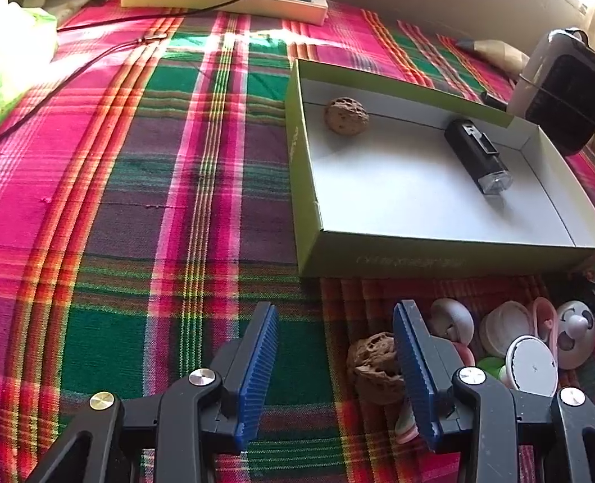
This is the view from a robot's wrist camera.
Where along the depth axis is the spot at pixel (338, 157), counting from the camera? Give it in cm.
21.1cm
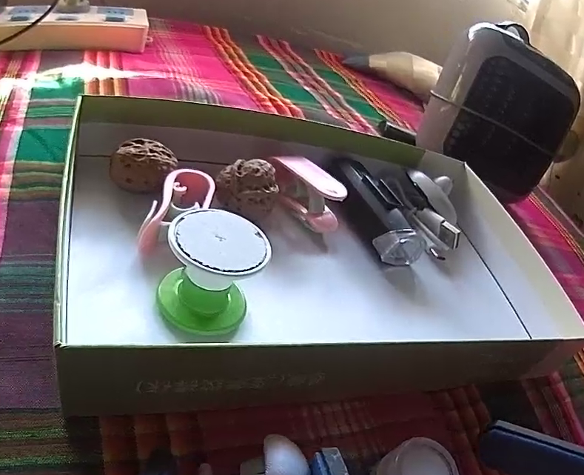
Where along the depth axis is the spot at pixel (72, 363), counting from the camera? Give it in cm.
9.7cm
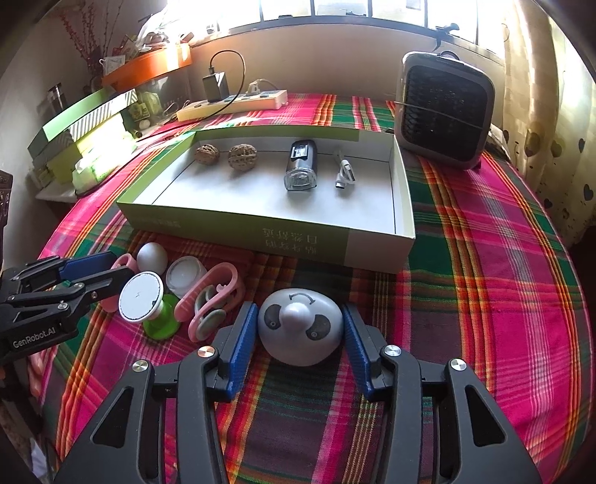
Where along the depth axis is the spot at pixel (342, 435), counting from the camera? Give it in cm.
8.4cm
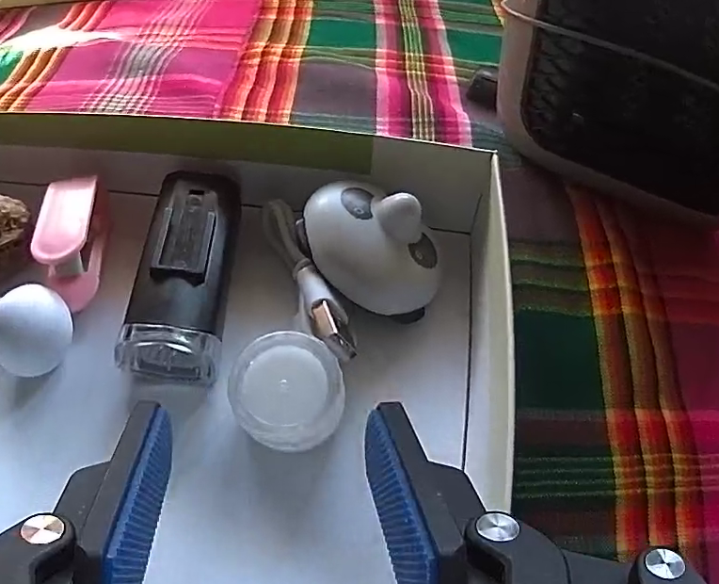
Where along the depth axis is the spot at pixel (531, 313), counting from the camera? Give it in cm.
17.7cm
